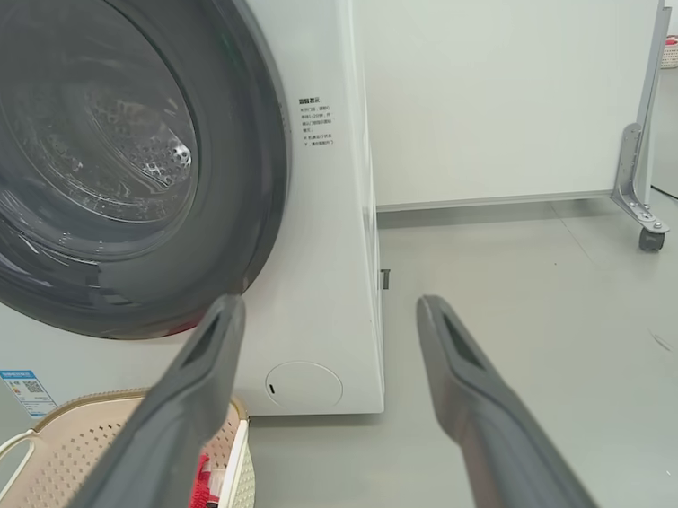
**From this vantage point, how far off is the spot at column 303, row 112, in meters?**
It's 0.385 meters away.

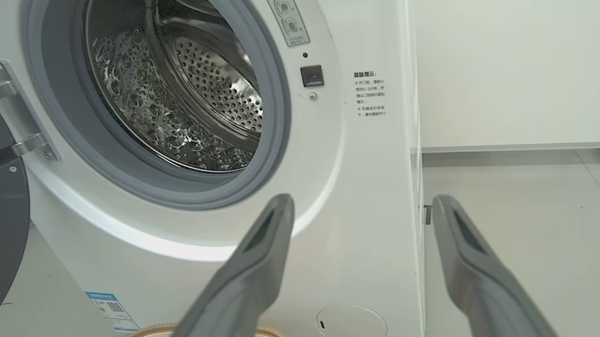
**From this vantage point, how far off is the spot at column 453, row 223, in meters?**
It's 0.083 meters away.

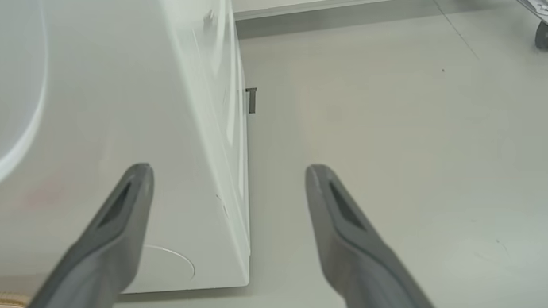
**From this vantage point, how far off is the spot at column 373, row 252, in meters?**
It's 0.078 meters away.

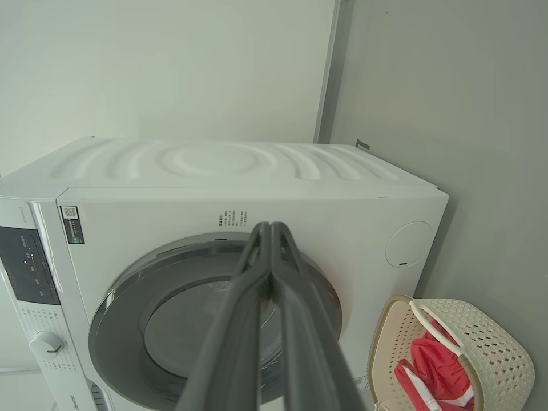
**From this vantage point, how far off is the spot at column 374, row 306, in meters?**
It's 0.566 meters away.

